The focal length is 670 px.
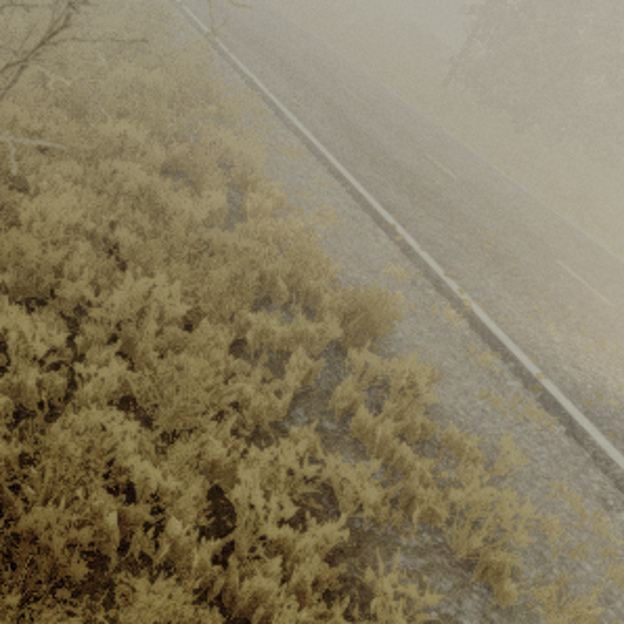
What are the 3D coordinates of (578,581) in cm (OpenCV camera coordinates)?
(219, 222, 554)

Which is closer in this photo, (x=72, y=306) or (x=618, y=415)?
(x=72, y=306)

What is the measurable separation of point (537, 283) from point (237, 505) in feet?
25.5

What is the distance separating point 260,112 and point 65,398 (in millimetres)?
10325

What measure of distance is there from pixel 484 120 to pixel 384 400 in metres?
21.0

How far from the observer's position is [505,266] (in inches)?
441

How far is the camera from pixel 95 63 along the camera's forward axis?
479 inches

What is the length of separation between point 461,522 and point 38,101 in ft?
24.8

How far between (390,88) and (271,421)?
867 inches

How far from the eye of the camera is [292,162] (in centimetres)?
1236

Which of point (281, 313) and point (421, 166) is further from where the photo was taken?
point (421, 166)

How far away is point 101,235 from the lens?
708 centimetres

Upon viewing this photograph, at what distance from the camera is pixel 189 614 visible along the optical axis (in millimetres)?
3588

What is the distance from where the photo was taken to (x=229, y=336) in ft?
20.7

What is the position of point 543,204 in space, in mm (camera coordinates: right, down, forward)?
(5899, -2745, 17519)

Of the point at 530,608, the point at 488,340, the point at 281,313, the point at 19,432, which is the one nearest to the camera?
the point at 19,432

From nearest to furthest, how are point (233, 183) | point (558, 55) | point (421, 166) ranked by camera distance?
point (233, 183)
point (421, 166)
point (558, 55)

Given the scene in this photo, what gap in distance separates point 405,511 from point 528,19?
25.4 m

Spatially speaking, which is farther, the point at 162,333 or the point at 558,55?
the point at 558,55

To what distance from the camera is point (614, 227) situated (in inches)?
748

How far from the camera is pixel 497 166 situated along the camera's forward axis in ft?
65.9

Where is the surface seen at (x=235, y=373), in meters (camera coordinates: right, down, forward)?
(-0.74, 0.59, 6.32)
